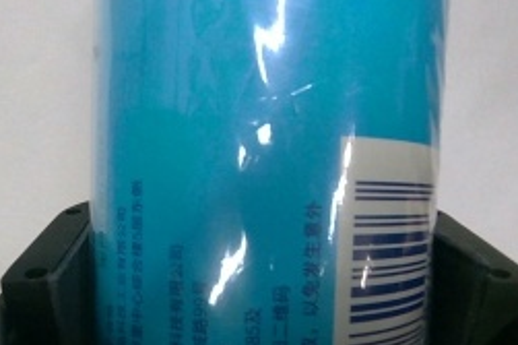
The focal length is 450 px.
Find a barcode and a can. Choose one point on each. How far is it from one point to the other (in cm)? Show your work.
Barcode: pixel (384, 236), depth ≈ 7.1 cm
Can: pixel (269, 96), depth ≈ 6.5 cm
Offset in the image plane ≈ 2.8 cm
Depth offset = 7.1 − 6.5 = 0.6 cm
Straight-line distance = √(offset in the image plane² + depth offset²) = √(2.8² + 0.6²) = 2.9 cm
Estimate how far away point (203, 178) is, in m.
0.07
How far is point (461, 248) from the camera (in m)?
0.08
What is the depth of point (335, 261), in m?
0.07
